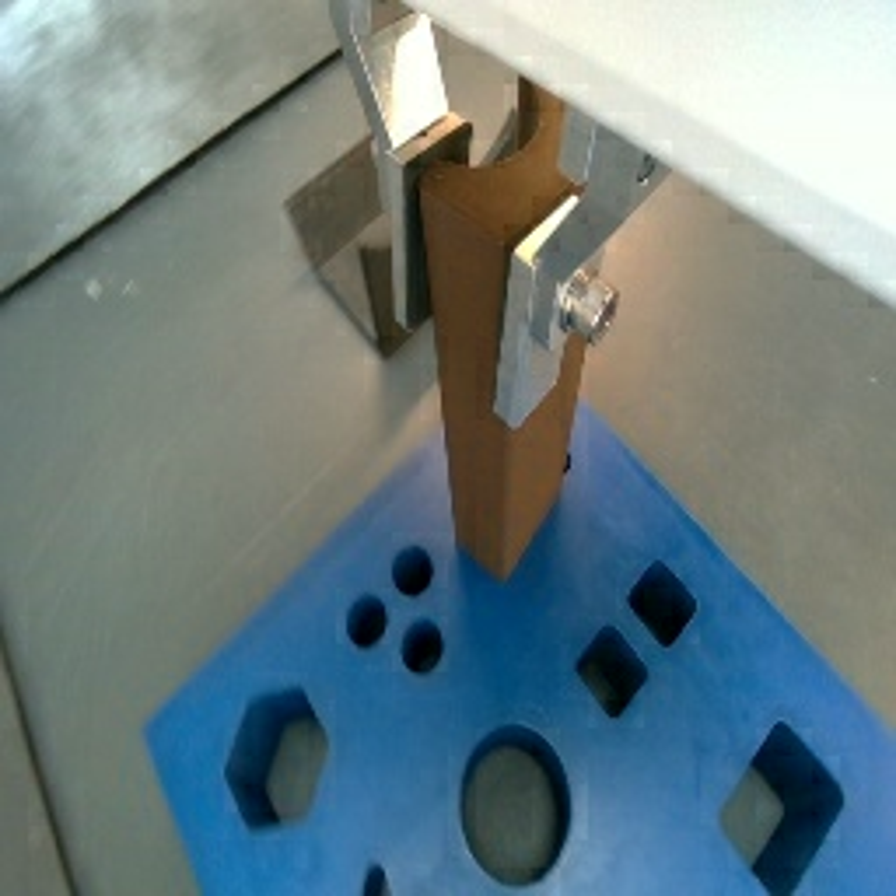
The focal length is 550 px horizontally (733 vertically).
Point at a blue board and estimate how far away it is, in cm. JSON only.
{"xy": [628, 656], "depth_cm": 23.6}
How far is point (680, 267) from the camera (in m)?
0.37
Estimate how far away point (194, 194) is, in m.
0.44
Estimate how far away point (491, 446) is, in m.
0.18
